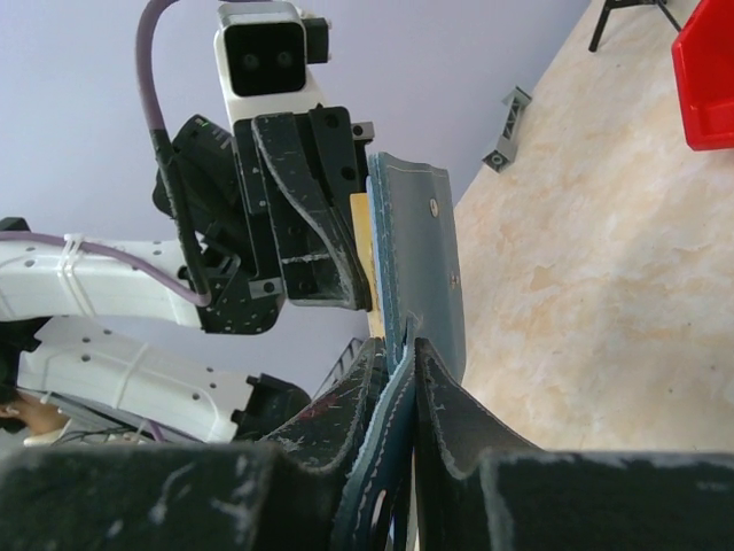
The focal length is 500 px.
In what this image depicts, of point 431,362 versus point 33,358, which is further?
point 33,358

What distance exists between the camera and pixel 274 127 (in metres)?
0.263

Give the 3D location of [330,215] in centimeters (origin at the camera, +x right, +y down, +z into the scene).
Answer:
(-1.6, -2.8, 23.8)

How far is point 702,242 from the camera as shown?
291 millimetres

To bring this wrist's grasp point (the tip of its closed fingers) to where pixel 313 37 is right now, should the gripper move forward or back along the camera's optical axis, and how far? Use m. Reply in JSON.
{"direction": "forward", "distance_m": 0.124}

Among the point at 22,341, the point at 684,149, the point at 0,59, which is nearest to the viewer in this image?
the point at 684,149

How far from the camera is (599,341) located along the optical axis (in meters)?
0.330

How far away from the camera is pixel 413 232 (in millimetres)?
147

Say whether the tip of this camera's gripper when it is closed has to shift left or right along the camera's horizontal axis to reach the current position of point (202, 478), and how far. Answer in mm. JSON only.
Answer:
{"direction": "left", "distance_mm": 22}

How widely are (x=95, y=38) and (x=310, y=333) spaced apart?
505mm

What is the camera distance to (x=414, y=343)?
13.3 centimetres

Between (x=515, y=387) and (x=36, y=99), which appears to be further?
(x=36, y=99)

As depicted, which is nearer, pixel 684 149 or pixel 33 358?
pixel 684 149

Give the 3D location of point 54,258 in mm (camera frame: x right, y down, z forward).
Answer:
(-243, -13, 411)

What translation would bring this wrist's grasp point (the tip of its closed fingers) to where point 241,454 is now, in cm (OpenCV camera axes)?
(-1.9, -0.9, -11.4)

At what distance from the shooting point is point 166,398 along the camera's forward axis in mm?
479

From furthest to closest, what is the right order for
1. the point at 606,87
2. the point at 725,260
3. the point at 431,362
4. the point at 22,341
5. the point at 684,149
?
the point at 606,87 > the point at 22,341 > the point at 684,149 > the point at 725,260 > the point at 431,362

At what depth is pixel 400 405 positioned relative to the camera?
0.307ft

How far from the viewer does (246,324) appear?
393 millimetres

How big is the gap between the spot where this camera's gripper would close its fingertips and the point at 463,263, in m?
0.472

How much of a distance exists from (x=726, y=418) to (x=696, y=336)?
52 mm

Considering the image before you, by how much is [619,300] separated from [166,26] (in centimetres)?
66.2

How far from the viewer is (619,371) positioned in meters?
0.300

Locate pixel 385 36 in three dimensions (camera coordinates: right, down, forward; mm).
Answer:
(29, -343, 712)

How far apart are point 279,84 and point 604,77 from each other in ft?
1.352

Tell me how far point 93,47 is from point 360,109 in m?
0.356

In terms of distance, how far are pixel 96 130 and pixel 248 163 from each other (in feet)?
1.804
